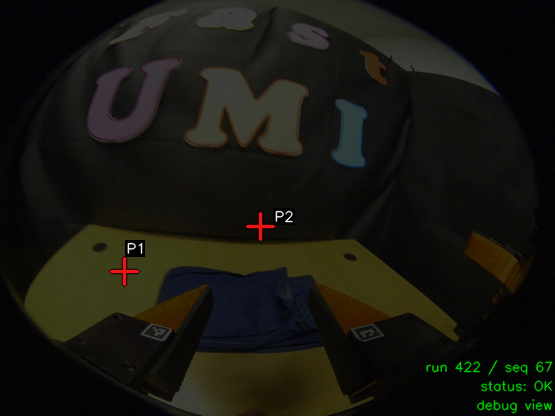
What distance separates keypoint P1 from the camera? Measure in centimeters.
33.5 centimetres
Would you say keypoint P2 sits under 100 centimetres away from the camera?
yep
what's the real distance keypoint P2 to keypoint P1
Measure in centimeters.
45.7 centimetres
